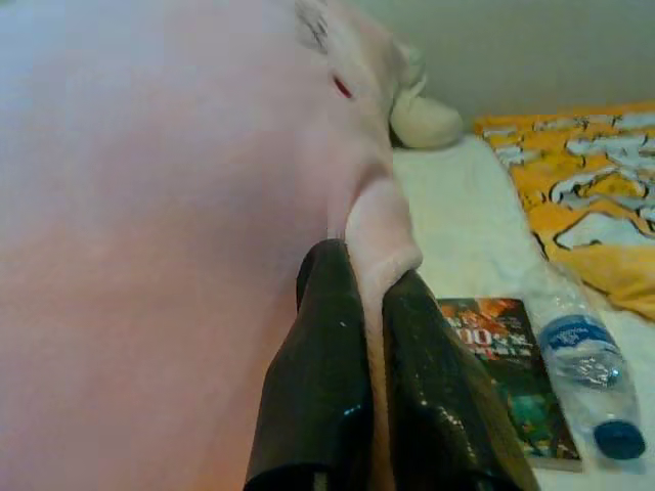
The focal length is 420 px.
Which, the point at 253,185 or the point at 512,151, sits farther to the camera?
the point at 512,151

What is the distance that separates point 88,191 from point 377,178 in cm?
7.1

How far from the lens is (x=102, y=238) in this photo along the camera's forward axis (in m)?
0.098

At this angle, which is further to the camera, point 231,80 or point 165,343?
point 231,80

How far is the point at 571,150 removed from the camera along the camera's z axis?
3.223 ft

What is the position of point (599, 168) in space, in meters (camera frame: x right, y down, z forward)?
(0.554, -0.158, 0.853)

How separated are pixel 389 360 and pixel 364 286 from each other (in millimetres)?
18

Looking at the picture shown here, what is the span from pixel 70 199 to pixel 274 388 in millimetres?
74

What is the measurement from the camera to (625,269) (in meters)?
0.473

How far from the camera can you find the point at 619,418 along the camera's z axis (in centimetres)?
34.3

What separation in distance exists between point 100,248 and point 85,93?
0.148 feet

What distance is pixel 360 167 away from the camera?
4.32 inches

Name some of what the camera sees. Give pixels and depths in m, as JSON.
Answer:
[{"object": "pillow", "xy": [153, 205], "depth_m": 0.101}]

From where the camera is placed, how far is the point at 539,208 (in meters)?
0.730

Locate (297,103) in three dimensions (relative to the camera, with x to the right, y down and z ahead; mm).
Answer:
(-9, -42, 124)

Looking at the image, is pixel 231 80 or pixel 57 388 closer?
pixel 57 388

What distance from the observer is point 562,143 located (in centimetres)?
104.8

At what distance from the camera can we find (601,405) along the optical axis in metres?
0.361
